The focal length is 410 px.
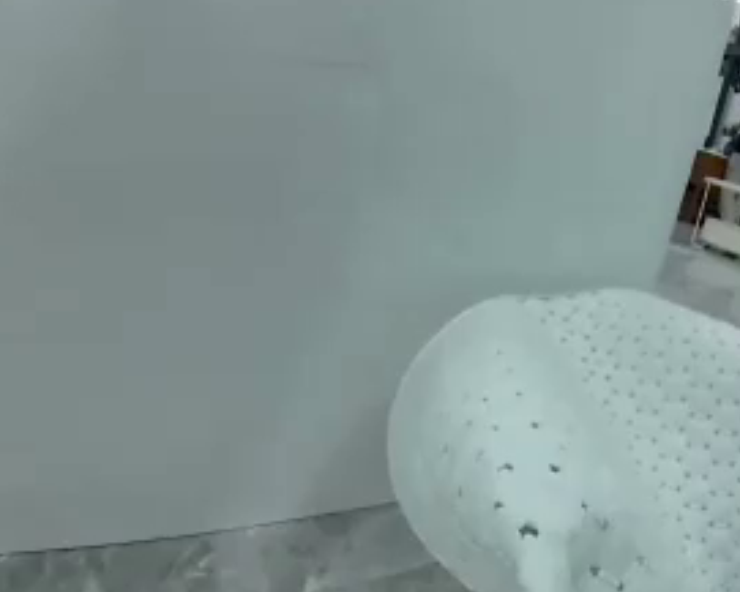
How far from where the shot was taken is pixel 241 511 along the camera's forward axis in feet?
1.30

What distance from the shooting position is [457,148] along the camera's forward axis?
0.30 meters

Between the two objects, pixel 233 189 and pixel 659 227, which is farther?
pixel 659 227

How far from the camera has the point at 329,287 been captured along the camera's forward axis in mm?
330

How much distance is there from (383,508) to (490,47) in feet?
1.41

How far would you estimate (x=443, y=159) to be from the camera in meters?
0.30

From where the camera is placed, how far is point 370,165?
30.1 cm

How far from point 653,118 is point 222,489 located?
517 mm

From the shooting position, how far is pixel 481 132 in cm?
29.9

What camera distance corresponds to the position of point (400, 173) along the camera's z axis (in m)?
0.31

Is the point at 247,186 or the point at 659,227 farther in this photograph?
the point at 659,227

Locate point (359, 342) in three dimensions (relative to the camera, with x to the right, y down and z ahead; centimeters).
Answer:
(-0.9, 3.7, 35.0)

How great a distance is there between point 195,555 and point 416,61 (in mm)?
461

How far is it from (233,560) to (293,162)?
35.3 cm

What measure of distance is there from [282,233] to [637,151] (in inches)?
11.68

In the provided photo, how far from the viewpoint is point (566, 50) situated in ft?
0.92

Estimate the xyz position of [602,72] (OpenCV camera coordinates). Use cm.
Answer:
(16.3, -18.9, 28.7)

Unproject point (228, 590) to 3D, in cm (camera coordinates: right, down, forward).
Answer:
(-15.3, 25.5, 34.0)

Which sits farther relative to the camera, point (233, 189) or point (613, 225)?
point (613, 225)

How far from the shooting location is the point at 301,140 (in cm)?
29.0

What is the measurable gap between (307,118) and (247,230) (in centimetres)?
8.3
